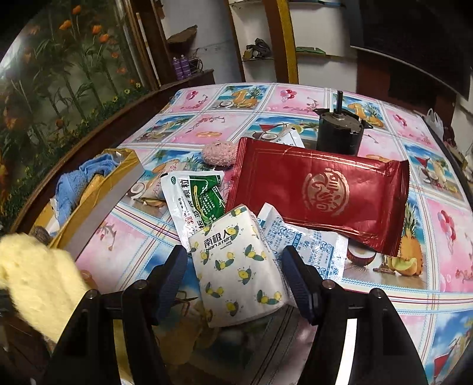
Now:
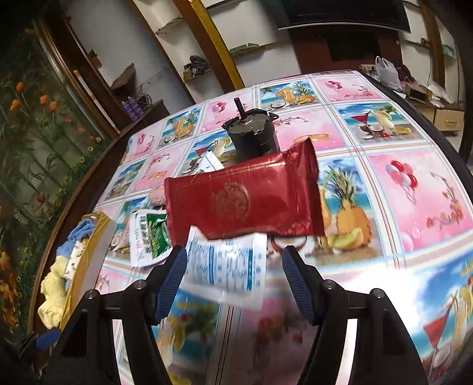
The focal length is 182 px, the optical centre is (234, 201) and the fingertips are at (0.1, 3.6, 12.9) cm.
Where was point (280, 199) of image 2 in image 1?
[373, 207]
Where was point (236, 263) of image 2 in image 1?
[319, 259]
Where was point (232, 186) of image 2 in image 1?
[334, 175]
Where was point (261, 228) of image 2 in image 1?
[346, 230]
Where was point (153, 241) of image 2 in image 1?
[198, 204]
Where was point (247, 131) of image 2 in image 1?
[343, 127]
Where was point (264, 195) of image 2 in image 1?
[362, 197]
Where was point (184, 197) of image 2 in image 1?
[268, 165]
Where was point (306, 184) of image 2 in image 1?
[392, 201]
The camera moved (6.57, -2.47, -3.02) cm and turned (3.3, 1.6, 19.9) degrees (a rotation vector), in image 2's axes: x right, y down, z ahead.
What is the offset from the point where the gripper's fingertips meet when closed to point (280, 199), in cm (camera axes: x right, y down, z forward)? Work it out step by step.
In image 1: (373, 207)
Lens distortion: too large to triangulate
Depth ≈ 15.0 cm
Right of the camera = (x - centre x) * depth / focal length = (280 - 234) * 15.0 / 182 = 3.8 cm
Down from the camera = (y - centre y) * depth / focal length = (199 - 201) * 15.0 / 182 = -0.2 cm
Offset = (right, down, depth) - fingertips = (3.8, -0.2, 15.0) - (0.1, 3.6, 12.9) = (3.7, -3.8, 2.1) cm
Would closing now pinch that exact spot? no
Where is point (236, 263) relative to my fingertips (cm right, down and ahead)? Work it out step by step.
In image 1: (319, 259)
Lens distortion: too large to triangulate
Depth ≈ 14.3 cm
Right of the camera ≈ 0.1 cm
Down from the camera ≈ 5.1 cm
Offset = (right, down, depth) - fingertips = (0.1, 5.1, 14.3) - (0.1, 3.6, 12.9) = (0.0, 1.5, 1.4) cm
Would closing now pinch that exact spot? maybe
